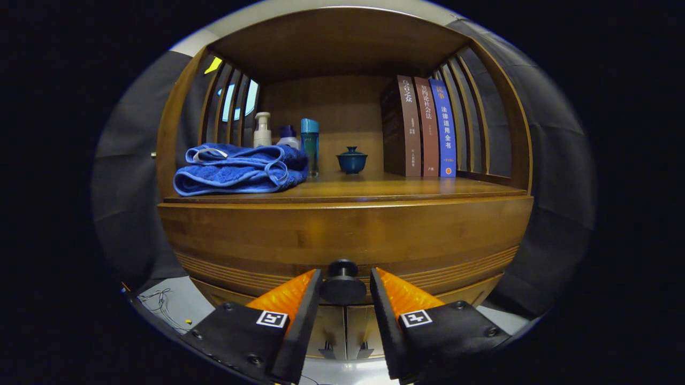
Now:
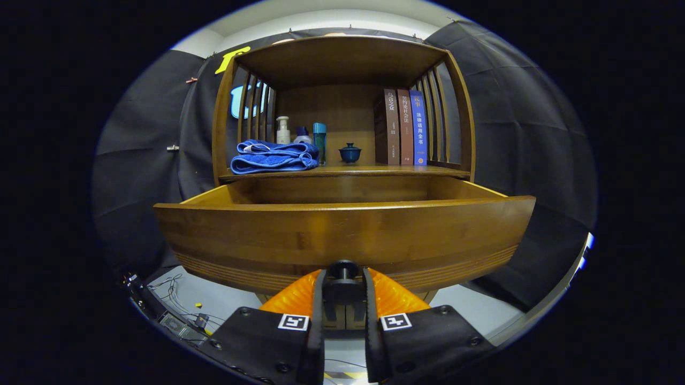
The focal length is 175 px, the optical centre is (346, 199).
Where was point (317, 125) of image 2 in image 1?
[306, 122]
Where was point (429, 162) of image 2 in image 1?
[459, 173]
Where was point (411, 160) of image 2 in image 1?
[437, 170]
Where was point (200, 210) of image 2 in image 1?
moved
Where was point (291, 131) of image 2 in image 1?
[274, 131]
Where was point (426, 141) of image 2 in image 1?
[454, 144]
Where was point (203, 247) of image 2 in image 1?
moved
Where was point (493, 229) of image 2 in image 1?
moved
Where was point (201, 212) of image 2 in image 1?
moved
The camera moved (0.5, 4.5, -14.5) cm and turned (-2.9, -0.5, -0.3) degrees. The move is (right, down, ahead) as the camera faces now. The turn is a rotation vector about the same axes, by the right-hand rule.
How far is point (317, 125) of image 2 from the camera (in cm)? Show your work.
Same point in image 1: (306, 122)
Lens distortion: too large to triangulate
Estimated depth ≈ 45.5 cm
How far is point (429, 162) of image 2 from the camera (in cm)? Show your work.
Same point in image 1: (459, 173)
Lens distortion: too large to triangulate
Estimated depth ≈ 47.2 cm
